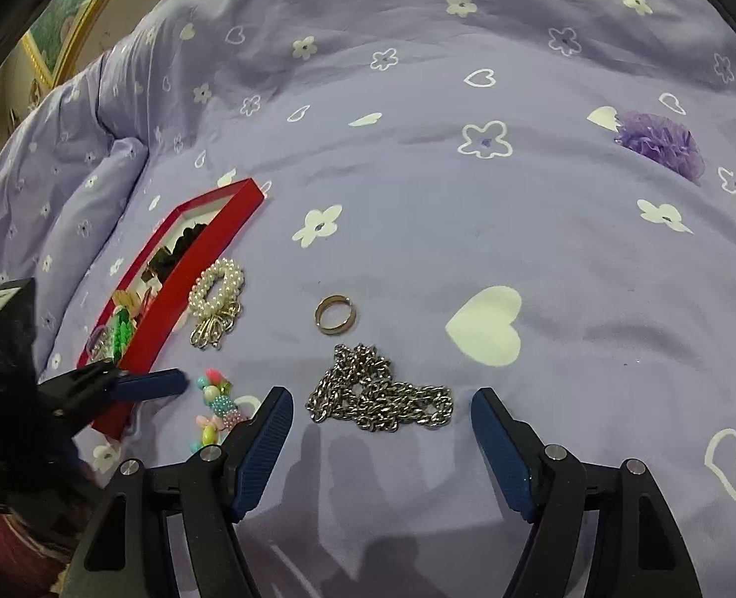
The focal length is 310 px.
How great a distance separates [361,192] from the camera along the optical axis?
0.730 ft

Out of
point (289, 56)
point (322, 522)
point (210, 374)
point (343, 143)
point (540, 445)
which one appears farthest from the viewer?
point (289, 56)

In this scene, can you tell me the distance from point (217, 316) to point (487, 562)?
217mm

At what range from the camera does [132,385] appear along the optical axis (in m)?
0.152

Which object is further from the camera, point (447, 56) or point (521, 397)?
point (447, 56)

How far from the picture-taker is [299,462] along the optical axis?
12.3 centimetres

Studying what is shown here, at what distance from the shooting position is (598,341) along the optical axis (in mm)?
103

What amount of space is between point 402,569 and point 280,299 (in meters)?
0.166

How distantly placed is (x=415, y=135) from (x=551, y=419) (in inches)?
9.30

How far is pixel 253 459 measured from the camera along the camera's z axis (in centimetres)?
7.6

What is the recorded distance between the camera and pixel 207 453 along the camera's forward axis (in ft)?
0.236

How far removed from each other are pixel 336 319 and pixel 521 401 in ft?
0.339

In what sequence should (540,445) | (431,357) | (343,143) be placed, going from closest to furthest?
(540,445), (431,357), (343,143)

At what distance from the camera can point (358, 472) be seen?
0.111 meters

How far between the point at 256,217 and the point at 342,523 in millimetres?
266

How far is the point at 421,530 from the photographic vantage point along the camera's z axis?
0.282 feet

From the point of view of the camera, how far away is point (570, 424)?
0.090m

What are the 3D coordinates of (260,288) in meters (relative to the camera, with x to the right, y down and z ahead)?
(-0.076, -0.008, 0.209)

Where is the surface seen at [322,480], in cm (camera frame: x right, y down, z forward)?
(-2.0, 7.7, 11.3)

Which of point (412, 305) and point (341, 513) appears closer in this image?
point (341, 513)

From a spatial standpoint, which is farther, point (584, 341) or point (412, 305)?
point (412, 305)

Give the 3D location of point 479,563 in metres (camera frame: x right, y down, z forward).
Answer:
(0.037, 0.089, 0.069)
